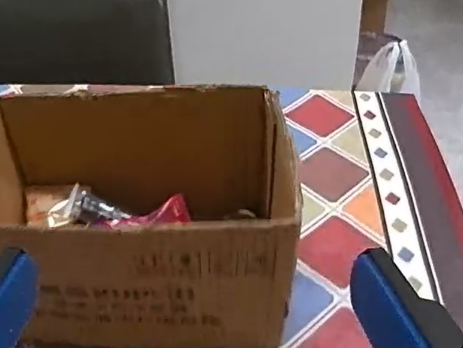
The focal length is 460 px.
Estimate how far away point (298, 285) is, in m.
0.376
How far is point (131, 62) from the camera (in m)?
0.697
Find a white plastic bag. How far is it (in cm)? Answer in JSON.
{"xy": [393, 67], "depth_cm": 143.0}
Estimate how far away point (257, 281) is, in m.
0.264
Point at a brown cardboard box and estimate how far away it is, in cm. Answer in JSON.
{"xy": [209, 284], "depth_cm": 26.6}
